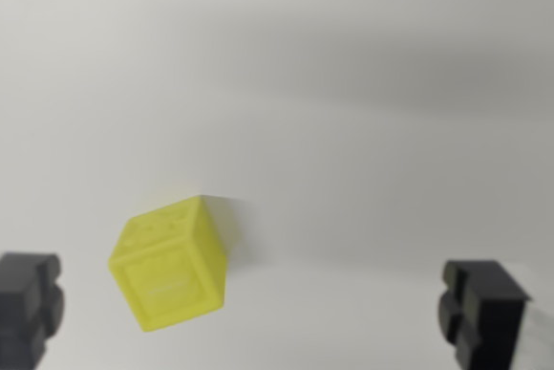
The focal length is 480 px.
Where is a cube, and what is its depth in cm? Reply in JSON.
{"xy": [168, 260], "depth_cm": 29.0}
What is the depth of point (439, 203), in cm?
33.8
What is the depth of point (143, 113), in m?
0.310
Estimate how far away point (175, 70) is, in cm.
30.1
